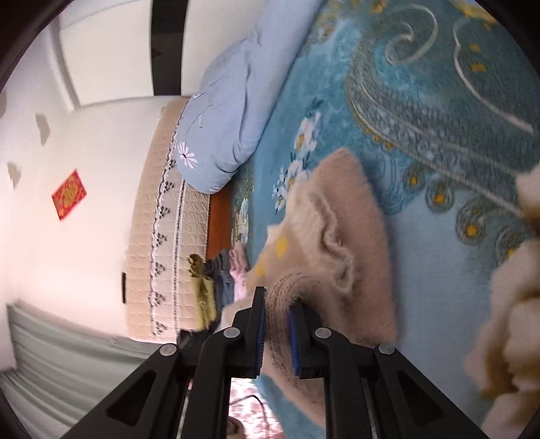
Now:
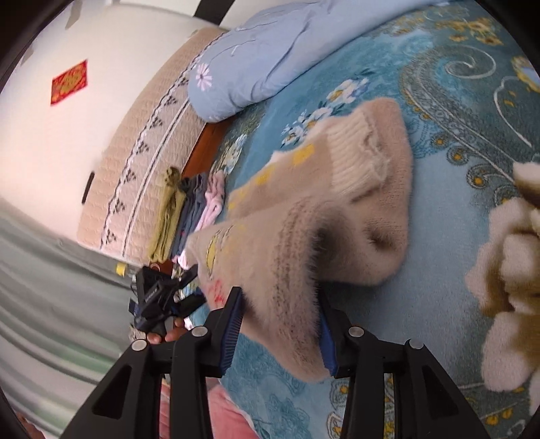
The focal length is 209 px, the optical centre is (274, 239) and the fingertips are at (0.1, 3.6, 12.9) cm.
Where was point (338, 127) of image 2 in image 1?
[297, 217]
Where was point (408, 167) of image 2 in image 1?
[381, 242]
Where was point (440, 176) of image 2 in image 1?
[424, 235]
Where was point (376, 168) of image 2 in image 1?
[338, 280]
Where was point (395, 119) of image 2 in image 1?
[349, 181]
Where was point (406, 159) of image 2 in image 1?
[377, 235]
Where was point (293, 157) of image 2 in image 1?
[275, 248]
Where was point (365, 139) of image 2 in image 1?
[321, 238]
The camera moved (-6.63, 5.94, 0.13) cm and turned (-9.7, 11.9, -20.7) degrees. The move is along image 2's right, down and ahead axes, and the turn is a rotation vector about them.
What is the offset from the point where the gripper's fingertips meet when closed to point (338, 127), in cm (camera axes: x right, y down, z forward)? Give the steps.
In image 1: (297, 217)
Lens distortion: too large to triangulate
Depth ≈ 16.8 cm
Right of the camera ≈ 5.9 cm
Down from the camera ≈ -10.4 cm
From the fingertips = (right, down, depth) - fingertips = (5.9, -10.4, 16.8) - (0.1, 3.6, 12.9) = (5.8, -14.0, 3.9) cm
Would closing now pinch that exact spot? no
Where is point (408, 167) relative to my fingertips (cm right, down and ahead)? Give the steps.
In image 1: (381, 242)
Lens distortion: too large to triangulate
Depth ≈ 13.8 cm
Right of the camera ≈ 11.0 cm
Down from the camera ≈ -5.9 cm
From the fingertips = (right, down, depth) - fingertips = (11.0, -5.9, 13.8) - (0.1, 3.6, 12.9) = (10.9, -9.5, 0.9) cm
Would closing now pinch that exact spot? no
